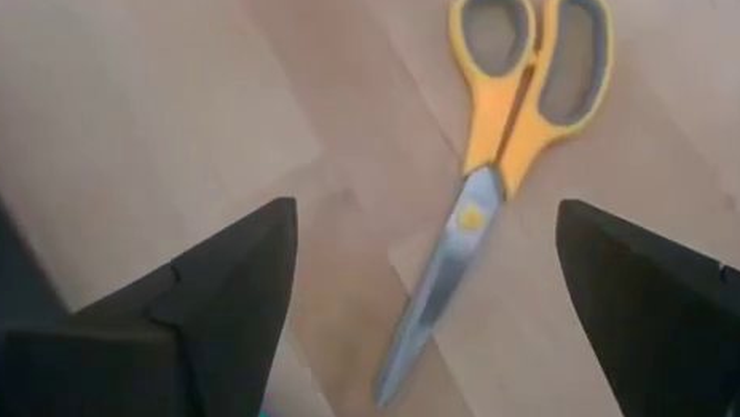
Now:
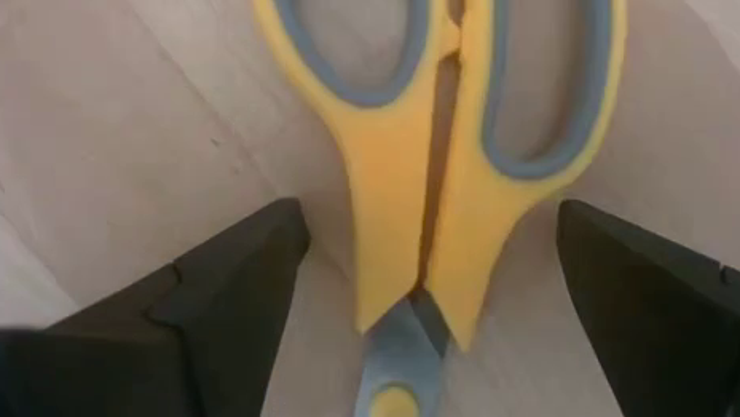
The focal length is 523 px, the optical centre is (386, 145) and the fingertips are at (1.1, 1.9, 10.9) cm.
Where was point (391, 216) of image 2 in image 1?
[484, 122]
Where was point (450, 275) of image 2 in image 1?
[511, 161]
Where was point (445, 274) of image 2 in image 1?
[508, 160]
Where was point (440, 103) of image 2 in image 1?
[521, 87]
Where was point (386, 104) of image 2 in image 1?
[499, 76]
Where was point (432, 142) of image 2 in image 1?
[514, 102]
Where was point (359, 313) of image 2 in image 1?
[463, 164]
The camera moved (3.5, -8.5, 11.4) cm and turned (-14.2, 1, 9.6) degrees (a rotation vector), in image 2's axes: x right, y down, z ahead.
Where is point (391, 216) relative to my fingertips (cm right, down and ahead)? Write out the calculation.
Same point in image 1: (484, 122)
Lens distortion: small
Corrected for the turn = (484, 122) rotated by (14.2, -1, -9.6) degrees = (462, -28)
Shift in y = -28 - 216 = -244 px
Pixels from centre = -28 - 145 = -173 px
Depth = (focal length * move down - pixels from centre * move ahead) / shift = (523 * (-8.5) - (-173) * 11.4) / (-244) = (-4445.5 - (-1972.2)) / (-244) = -2473.3 / (-244) = 10.1 cm
Right of the camera = (x - centre x) * depth / focal length = (391 - 386) * 10.1 / 523 = 0.1 cm
Down from the camera = (y - centre y) * depth / focal length = (216 - 145) * 10.1 / 523 = 1.4 cm
From the fingertips = (right, down, depth) - fingertips = (0.1, 1.4, 10.1) - (1.1, 1.9, 10.9) = (-1.0, -0.5, -0.8) cm
If I closed now, would that point be between the fingertips? yes
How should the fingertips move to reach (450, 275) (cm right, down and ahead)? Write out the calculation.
Same point in image 1: (511, 161)
Lens distortion: small
Corrected for the turn = (511, 161) rotated by (14.2, -1, -9.6) degrees = (495, 9)
Shift in y = 9 - 275 = -266 px
Pixels from centre = 9 - 145 = -136 px
Depth = (focal length * move down - pixels from centre * move ahead) / shift = (523 * (-8.5) - (-136) * 11.4) / (-266) = (-4445.5 - (-1550.4)) / (-266) = -2895.1 / (-266) = 10.9 cm
Right of the camera = (x - centre x) * depth / focal length = (450 - 386) * 10.9 / 523 = 1.3 cm
Down from the camera = (y - centre y) * depth / focal length = (275 - 145) * 10.9 / 523 = 2.7 cm
From the fingertips = (right, down, depth) - fingertips = (1.3, 2.7, 10.9) - (1.1, 1.9, 10.9) = (0.2, 0.8, 0.0) cm
If I closed now, would that point be between the fingertips? yes
